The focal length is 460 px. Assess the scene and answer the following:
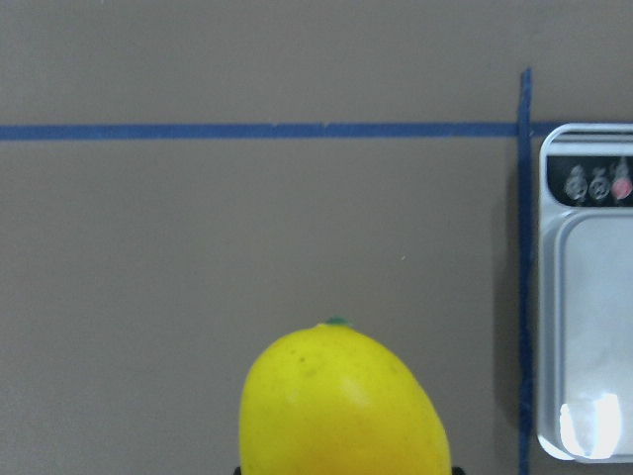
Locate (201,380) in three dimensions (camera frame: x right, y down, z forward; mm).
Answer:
(-76, 93, 303)

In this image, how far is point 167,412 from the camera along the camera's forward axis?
0.993 feet

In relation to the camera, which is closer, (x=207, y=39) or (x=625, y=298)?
(x=625, y=298)

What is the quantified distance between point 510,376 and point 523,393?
1.4cm

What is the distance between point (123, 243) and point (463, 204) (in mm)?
227

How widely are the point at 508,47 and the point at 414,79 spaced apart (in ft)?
0.222

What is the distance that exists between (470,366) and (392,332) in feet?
0.186

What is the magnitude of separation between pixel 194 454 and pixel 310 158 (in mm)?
210

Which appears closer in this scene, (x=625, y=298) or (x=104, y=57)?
(x=625, y=298)

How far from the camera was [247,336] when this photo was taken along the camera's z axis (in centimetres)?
30.4

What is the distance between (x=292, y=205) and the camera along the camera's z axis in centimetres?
30.5

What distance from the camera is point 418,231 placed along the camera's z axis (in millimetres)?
306

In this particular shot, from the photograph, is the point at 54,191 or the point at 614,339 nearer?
the point at 614,339

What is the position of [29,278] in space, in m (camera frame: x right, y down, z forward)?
(-0.189, 0.026, 0.302)

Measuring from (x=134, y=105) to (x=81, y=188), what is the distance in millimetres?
65

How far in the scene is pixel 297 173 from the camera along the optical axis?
30.6 cm

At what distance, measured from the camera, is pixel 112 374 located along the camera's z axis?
302 millimetres

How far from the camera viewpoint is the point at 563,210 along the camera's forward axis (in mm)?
284

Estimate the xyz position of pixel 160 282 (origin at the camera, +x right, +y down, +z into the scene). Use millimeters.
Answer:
(-103, 28, 303)

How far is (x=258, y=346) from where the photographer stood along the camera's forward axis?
304mm

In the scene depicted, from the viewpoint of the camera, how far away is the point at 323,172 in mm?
306
